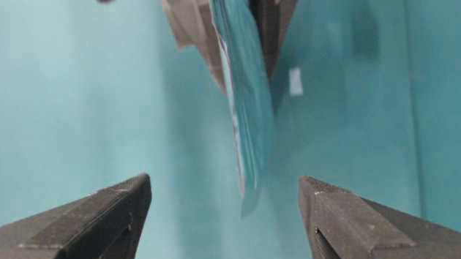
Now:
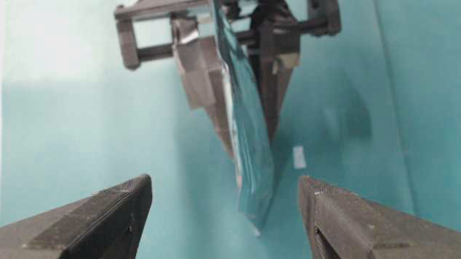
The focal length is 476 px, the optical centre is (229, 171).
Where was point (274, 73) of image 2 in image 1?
[276, 3]
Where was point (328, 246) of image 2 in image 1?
on the gripper
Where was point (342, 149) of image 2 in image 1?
[345, 72]
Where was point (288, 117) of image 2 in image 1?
[285, 35]
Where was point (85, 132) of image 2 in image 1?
[56, 58]
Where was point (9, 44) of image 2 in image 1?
out of view
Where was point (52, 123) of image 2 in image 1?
[16, 48]
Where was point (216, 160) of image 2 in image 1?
[205, 88]
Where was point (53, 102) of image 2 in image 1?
[13, 23]
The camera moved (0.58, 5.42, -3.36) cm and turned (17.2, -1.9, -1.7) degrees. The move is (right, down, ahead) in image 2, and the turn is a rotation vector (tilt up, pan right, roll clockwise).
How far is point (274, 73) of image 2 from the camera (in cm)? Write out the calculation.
In image 1: (276, 3)
Lens distortion: small
Corrected for the turn = (276, 3) rotated by (-17.2, 1.9, 1.7) degrees = (292, 154)
Disparity in y = 154 − 73 = 81 px
Pixels from centre = 154 − 171 = -17 px
Depth = (focal length × move down − pixels from centre × move ahead) ÷ disparity = (476 × 5.42 − (-17) × (-3.36)) ÷ 81 = (2579.92 − 57.12) ÷ 81 = 2522.8 ÷ 81 = 31.1 cm
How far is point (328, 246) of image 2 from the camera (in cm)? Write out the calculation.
In image 1: it moves with the camera, so can't triangulate
Depth by eye ≈ 12.9 cm
